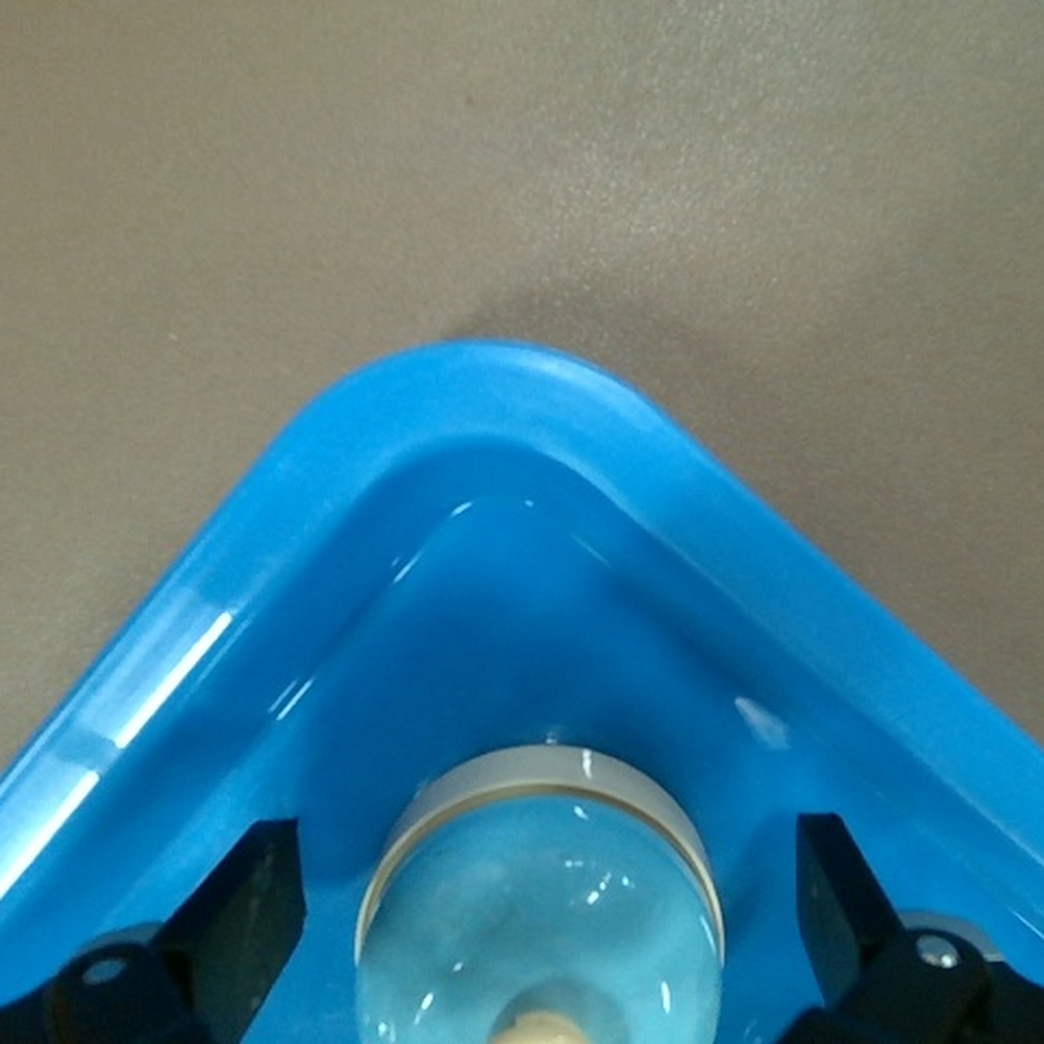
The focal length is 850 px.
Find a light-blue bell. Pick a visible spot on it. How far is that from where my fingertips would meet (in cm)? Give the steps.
Where the fingertips would meet: at (549, 831), depth ~ 16.4 cm
Light-blue bell: at (536, 914), depth ~ 12.4 cm
Forward = object depth - fingertip depth = 12.4 - 16.4 = -4.0 cm
Right of the fingertips ~ 0.1 cm
Down from the fingertips ~ -0.2 cm
Distance = sqrt(forward**2 + right**2 + down**2) = sqrt((-4.0)**2 + 0.1**2 + (-0.2)**2) = 4.0 cm
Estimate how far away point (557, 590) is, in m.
0.148
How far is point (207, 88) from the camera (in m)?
0.138
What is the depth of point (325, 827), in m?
0.152
